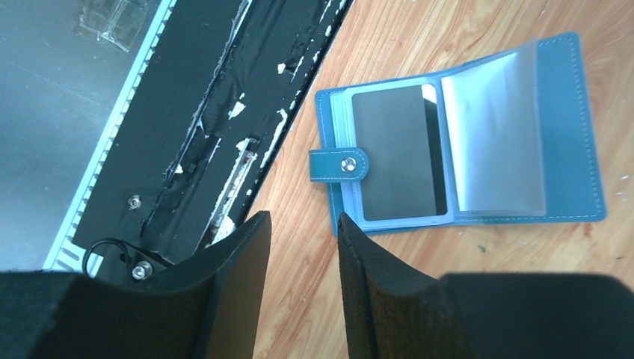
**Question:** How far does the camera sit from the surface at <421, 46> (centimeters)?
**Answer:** Approximately 22.0 cm.

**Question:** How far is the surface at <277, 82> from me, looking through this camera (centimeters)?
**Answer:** Estimated at 23.4 cm.

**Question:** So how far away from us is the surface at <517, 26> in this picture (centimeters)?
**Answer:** I'd say 21.2 cm.

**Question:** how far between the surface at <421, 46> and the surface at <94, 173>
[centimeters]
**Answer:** approx 26.2 cm

